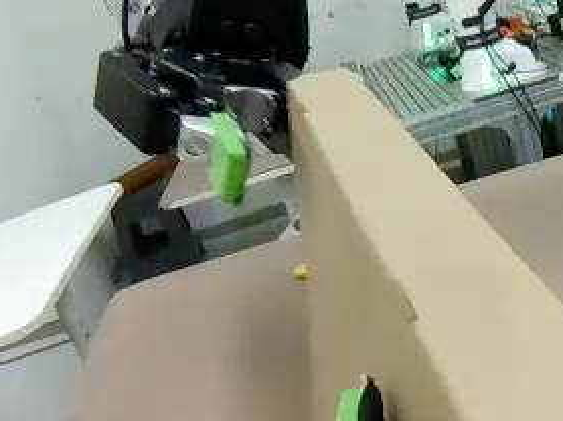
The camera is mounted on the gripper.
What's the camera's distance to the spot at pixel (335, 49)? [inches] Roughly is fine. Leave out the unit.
125
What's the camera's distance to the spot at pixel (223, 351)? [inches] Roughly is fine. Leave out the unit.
26
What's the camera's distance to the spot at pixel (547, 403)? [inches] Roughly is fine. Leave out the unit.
4
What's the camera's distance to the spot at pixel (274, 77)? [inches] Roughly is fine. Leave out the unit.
14
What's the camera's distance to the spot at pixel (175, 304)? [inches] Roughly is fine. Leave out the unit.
31
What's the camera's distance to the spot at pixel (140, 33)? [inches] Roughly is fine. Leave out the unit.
16
